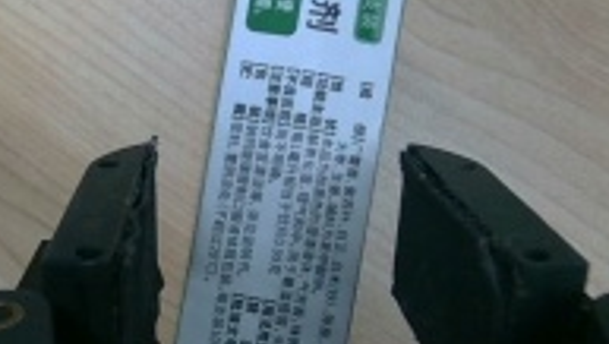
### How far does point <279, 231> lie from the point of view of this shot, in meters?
about 0.110 meters

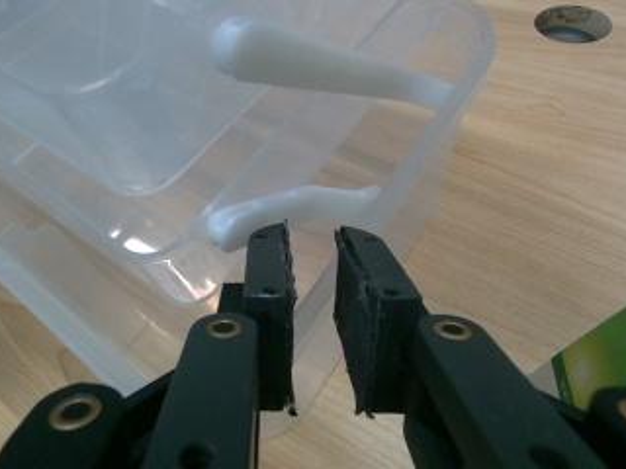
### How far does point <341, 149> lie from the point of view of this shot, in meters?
about 0.277 meters

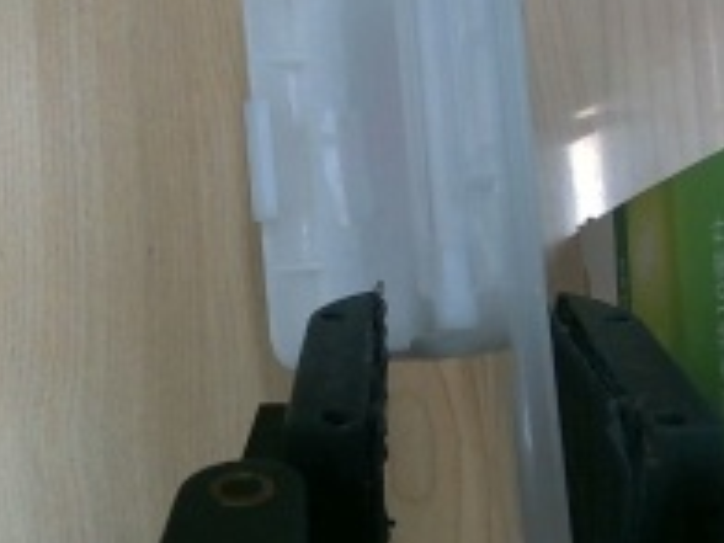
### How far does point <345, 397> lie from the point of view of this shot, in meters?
about 0.079 meters

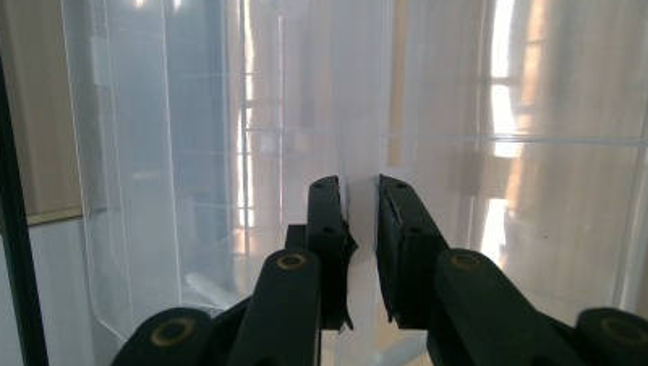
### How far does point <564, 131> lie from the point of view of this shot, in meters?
about 0.223 meters

